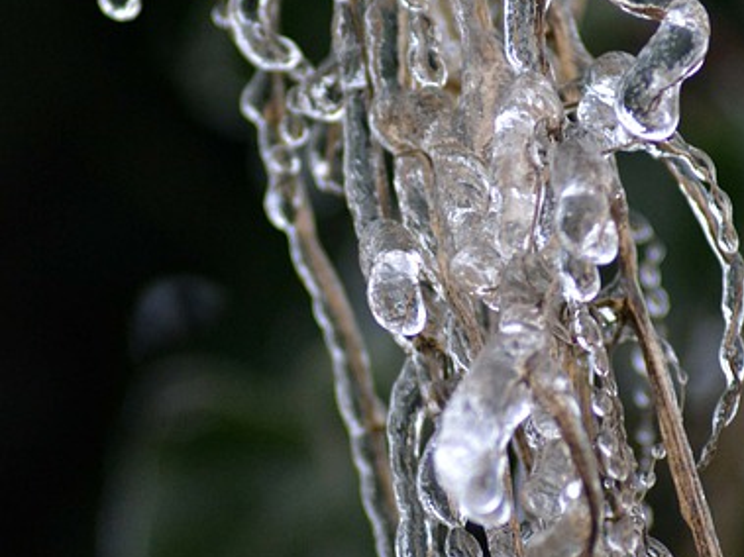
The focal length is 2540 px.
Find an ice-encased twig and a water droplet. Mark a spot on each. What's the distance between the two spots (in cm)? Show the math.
Ice-encased twig: at (733, 271), depth ≈ 45.0 cm
Water droplet: at (397, 293), depth ≈ 43.7 cm
Difference across the image ≈ 6.0 cm
Depth difference = 45.0 - 43.7 = 1.3 cm
Straight-line distance = √(difference across the image² + depth difference²) = √(6.0² + 1.3²) = 6.1 cm
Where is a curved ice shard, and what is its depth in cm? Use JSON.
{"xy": [483, 432], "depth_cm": 36.3}
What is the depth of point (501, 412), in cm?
36.7
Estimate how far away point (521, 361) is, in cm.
37.4
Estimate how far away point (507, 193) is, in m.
0.412
